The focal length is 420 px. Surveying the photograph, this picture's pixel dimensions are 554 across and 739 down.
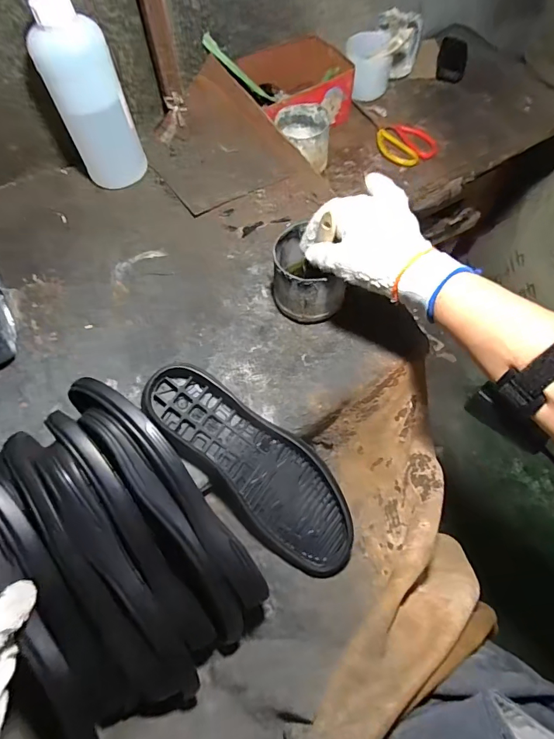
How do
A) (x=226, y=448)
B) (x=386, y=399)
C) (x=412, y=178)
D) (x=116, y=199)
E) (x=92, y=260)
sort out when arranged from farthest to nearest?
(x=412, y=178) → (x=116, y=199) → (x=92, y=260) → (x=386, y=399) → (x=226, y=448)

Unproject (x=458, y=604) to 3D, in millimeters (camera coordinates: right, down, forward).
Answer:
(188, 244, 436)

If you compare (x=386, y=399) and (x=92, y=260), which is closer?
(x=386, y=399)

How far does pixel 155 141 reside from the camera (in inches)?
28.07

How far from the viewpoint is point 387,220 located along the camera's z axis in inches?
17.83

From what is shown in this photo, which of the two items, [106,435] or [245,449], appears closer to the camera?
[106,435]

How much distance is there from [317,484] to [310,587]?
10.2cm

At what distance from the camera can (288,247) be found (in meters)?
0.52

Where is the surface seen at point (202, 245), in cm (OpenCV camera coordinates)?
(-10.7, -17.8, 60.1)

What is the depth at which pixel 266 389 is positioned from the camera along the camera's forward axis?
0.49 metres

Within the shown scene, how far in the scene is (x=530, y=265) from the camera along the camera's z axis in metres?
0.87

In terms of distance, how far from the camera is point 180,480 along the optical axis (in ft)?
1.24

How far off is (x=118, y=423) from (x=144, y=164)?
1.586ft

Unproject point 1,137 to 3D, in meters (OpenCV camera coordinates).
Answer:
(-0.413, -0.348, 0.630)

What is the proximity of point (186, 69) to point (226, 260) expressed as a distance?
0.37 meters

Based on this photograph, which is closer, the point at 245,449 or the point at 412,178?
the point at 245,449

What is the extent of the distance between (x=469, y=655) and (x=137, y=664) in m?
0.30

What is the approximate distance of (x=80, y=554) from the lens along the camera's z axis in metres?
0.35

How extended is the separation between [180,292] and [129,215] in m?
0.17

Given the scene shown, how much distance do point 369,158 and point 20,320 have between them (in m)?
0.63

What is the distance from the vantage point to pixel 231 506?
0.46 m

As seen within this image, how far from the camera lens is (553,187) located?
852 millimetres

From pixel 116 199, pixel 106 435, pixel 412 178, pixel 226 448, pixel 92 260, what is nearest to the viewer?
pixel 106 435
